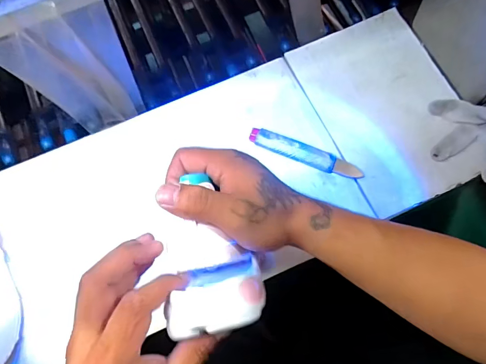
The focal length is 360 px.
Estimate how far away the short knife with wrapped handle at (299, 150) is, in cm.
50.2
